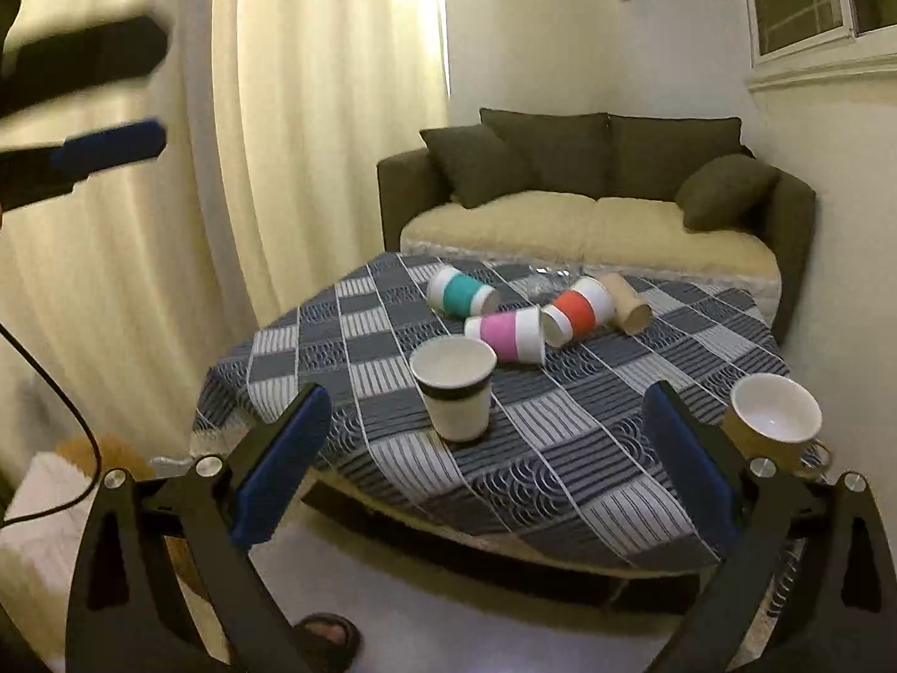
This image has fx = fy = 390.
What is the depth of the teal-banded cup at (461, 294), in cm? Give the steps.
Actual span: about 6.8 cm
Endpoints: (450, 317), (471, 276)
Span in the image = sqrt((471 - 450)^2 + (317 - 276)^2) = 46 px
Distance = focal length * actual span / span in the image = 390 * 6.8 / 46 = 57.7 cm
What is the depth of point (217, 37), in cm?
66.4
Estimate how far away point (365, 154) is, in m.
1.398
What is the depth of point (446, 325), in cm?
57.6
